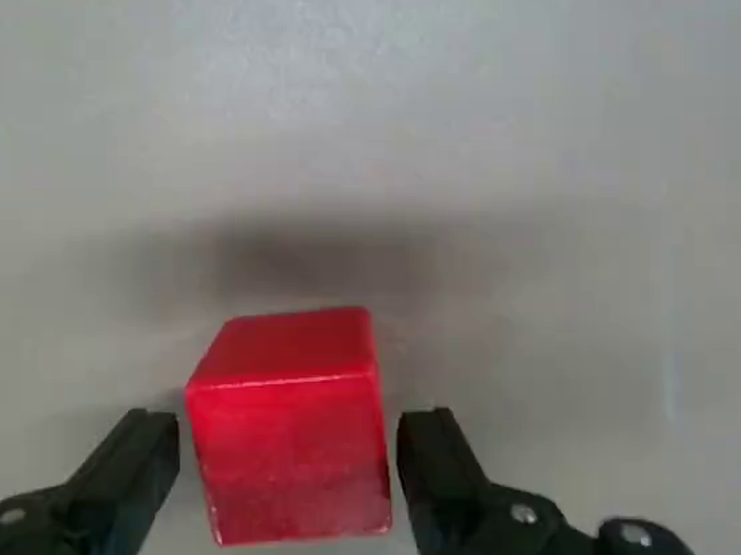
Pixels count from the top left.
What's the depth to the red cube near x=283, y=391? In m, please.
Close to 0.117 metres.

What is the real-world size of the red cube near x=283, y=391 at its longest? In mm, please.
I make the red cube near x=283, y=391 about 63 millimetres.

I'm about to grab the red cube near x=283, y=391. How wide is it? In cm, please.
It measures about 4.4 centimetres.

